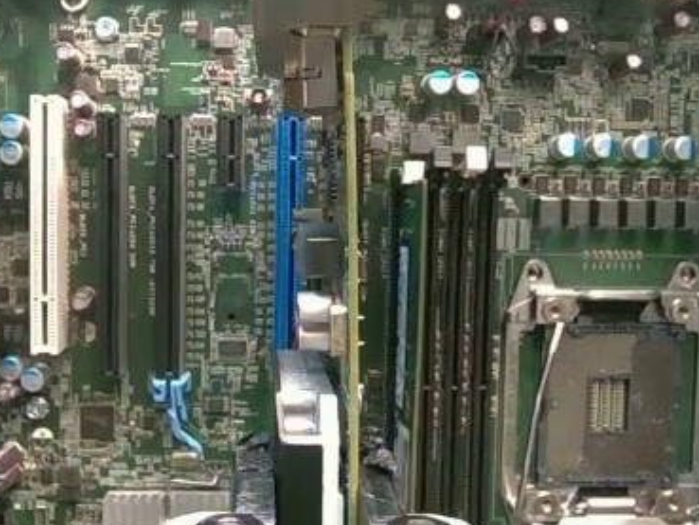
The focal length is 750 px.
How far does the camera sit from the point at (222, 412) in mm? 262mm
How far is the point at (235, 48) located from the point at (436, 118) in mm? 74mm
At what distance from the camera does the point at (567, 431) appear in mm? 277mm
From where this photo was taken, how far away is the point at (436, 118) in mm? 263mm
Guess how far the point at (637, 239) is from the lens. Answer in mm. 277mm
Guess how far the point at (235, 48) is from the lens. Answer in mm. 254mm
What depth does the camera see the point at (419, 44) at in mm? 261mm
